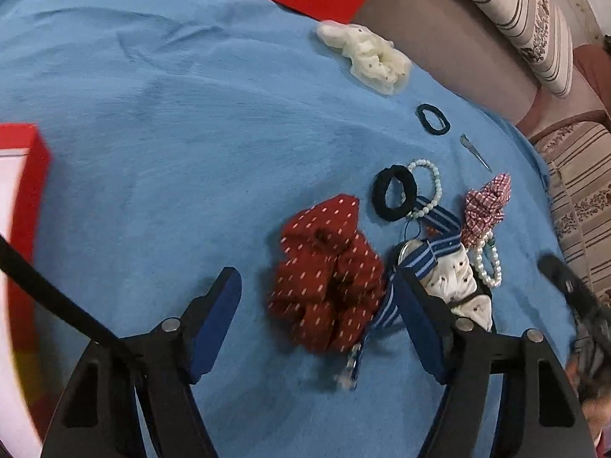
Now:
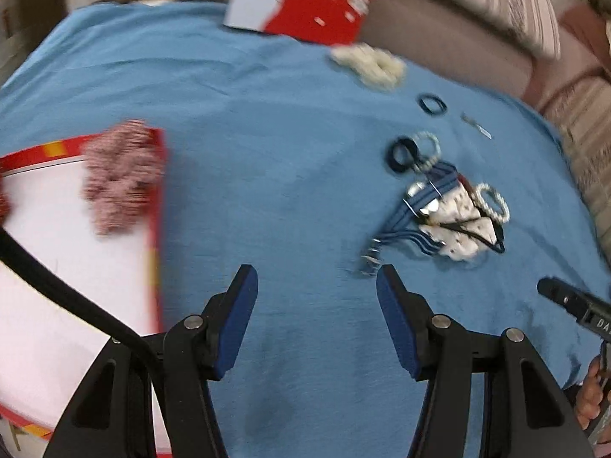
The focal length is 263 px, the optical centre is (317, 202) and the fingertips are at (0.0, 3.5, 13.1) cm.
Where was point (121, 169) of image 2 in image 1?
out of view
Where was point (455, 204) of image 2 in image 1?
[453, 275]
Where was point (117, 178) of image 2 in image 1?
out of view
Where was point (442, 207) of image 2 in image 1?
[438, 278]
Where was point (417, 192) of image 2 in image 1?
[409, 254]
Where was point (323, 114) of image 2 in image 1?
[293, 113]
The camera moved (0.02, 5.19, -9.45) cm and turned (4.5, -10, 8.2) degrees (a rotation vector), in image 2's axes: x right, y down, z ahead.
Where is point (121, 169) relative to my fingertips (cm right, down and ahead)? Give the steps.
Match in image 1: out of view, so can't triangulate
Depth by eye ≈ 16.0 cm
Right of the camera ≈ -15.2 cm
Down from the camera ≈ -2.6 cm
From the fingertips = (right, down, depth) - fingertips = (-15.2, -2.6, 16.0) - (0.0, 3.5, 13.1) = (-15.2, -6.1, 2.9) cm
Between the fingers? no
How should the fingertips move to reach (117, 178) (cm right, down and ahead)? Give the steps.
Match in image 1: out of view, so can't triangulate
Depth by eye ≈ 15.8 cm
Right of the camera ≈ -15.4 cm
Down from the camera ≈ -1.9 cm
From the fingertips = (right, down, depth) - fingertips = (-15.4, -1.9, 15.8) - (0.0, 3.5, 13.1) = (-15.4, -5.4, 2.7) cm
Between the fingers? no
